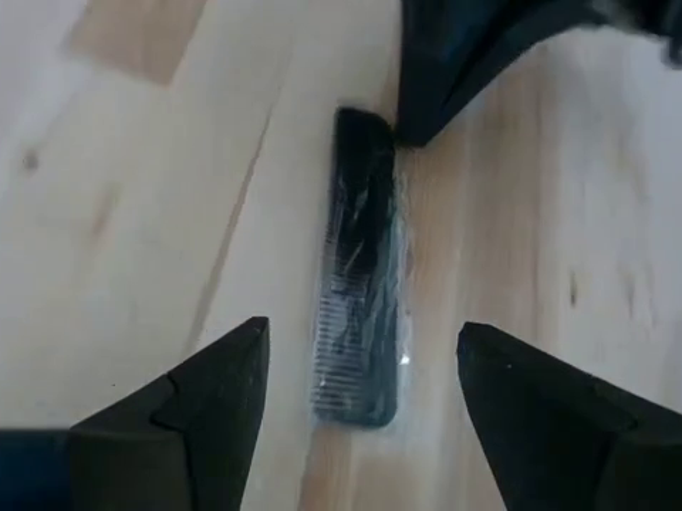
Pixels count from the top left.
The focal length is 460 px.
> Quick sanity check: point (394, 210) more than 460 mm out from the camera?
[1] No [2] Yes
1
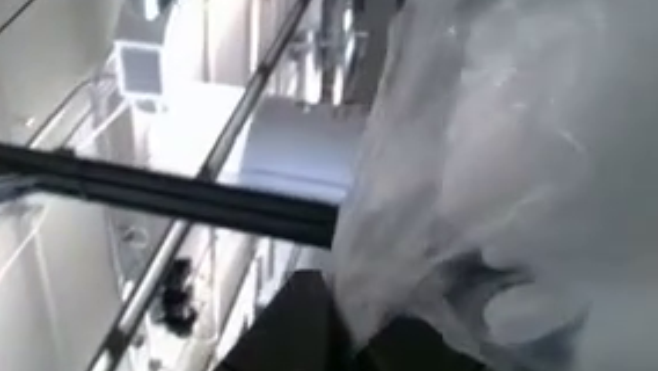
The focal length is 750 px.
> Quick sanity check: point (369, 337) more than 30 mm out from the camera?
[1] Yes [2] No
1
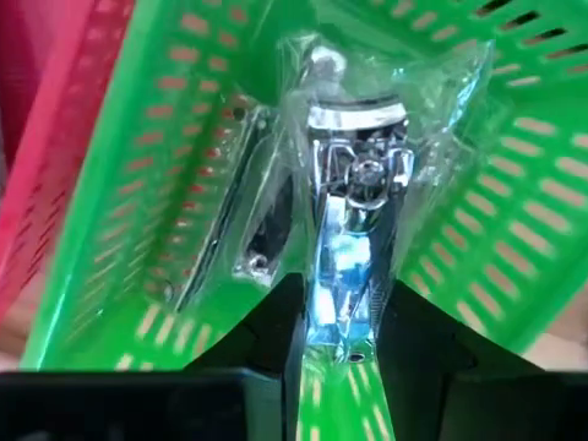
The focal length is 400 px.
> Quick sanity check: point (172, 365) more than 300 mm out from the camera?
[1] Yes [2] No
2
